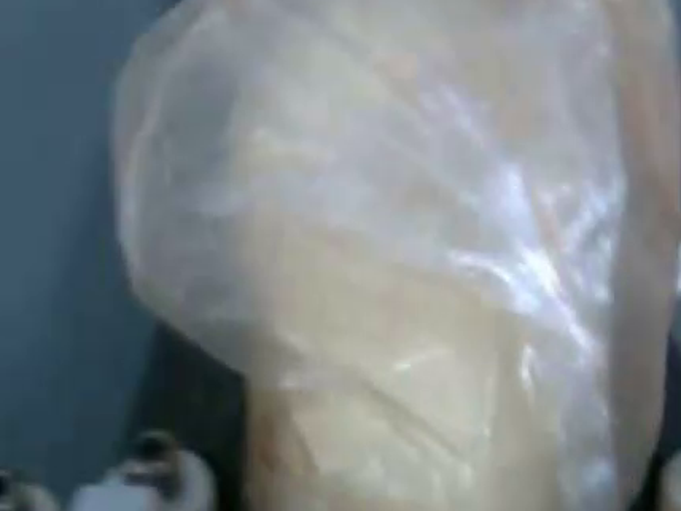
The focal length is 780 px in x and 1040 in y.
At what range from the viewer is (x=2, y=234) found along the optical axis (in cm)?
13.6

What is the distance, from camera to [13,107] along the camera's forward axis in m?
0.142

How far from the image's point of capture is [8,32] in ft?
0.489

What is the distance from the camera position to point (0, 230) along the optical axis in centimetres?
13.6
